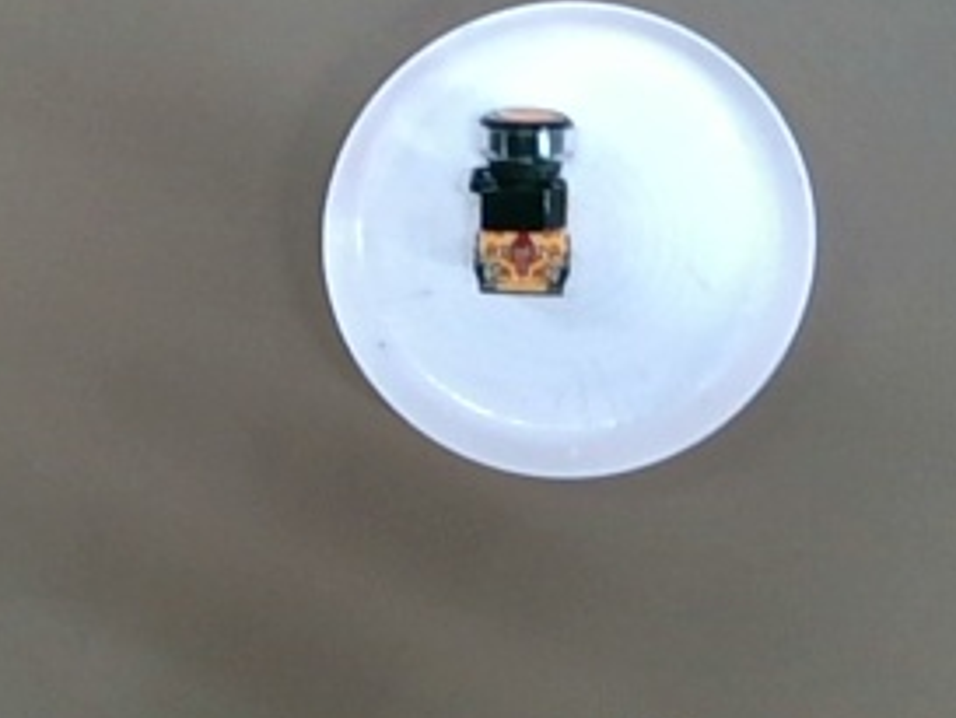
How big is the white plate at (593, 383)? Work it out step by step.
Real span ≈ 18.6 cm
Edges: (323, 238), (814, 238)
Span in the image = 814 - 323 = 491 px
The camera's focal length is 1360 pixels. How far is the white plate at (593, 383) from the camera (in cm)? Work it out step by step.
Depth = focal length × real span / span in the image = 1360 × 18.6 / 491 = 51.5 cm
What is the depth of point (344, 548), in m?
0.58
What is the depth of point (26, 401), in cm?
58.3
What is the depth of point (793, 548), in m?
0.55
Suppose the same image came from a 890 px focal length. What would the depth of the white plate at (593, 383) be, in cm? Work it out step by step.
Depth = focal length × real span / span in the image = 890 × 18.6 / 491 = 33.7 cm
